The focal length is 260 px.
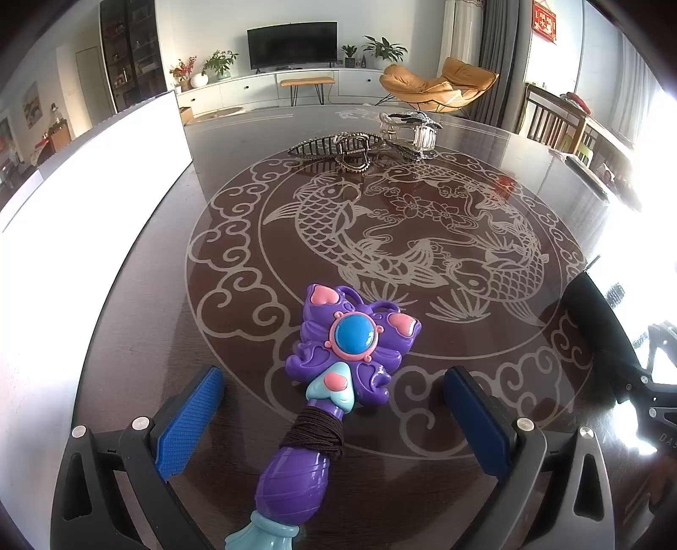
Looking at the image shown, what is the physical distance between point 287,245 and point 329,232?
0.098 feet

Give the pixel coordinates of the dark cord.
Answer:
[315, 436]

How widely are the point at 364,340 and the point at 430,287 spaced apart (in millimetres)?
67

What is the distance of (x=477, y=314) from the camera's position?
0.136m

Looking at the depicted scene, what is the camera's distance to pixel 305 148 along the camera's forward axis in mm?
254

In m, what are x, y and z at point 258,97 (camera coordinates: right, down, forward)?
(-0.730, -1.945, 1.971)

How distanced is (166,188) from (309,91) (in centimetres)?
252.1

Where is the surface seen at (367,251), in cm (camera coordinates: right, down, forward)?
(2.2, -2.7, 16.4)

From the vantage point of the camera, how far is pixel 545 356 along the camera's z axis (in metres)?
0.118

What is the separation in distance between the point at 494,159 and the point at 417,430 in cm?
36.2

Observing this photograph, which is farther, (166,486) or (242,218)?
(242,218)

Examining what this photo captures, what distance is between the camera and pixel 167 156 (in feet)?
0.686

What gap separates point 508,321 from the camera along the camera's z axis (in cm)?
13.3

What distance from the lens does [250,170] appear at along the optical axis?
9.23 inches

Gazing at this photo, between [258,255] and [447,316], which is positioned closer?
[447,316]

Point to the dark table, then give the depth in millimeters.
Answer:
(140, 339), 126 millimeters

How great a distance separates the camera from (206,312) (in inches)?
5.41

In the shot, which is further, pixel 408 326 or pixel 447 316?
pixel 447 316

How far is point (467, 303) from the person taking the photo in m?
0.140
